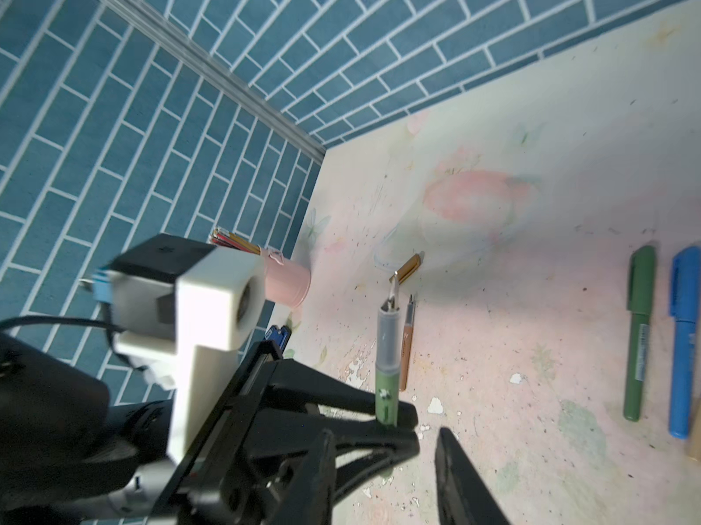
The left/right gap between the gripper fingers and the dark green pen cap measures 23 cm to the right.
